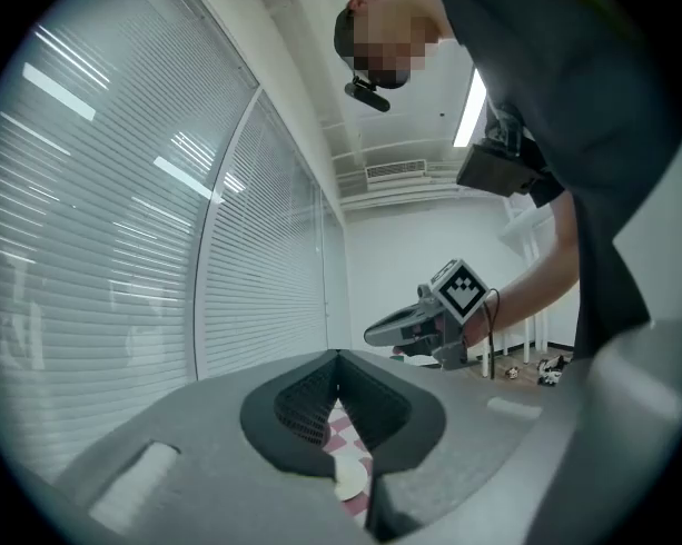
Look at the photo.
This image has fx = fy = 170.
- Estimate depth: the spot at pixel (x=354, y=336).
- 2399 millimeters
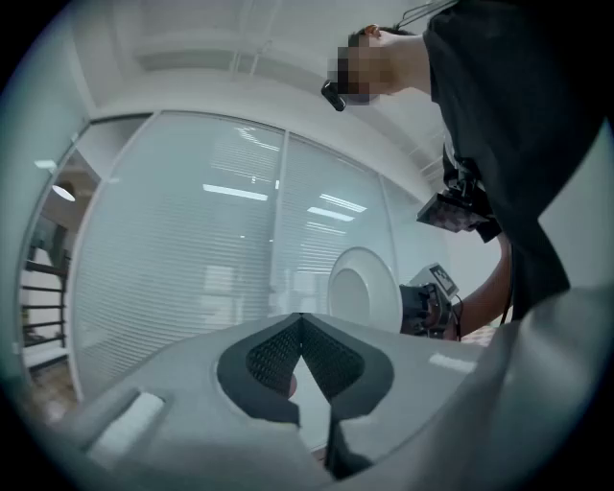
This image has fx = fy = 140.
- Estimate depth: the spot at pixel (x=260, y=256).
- 484 millimeters
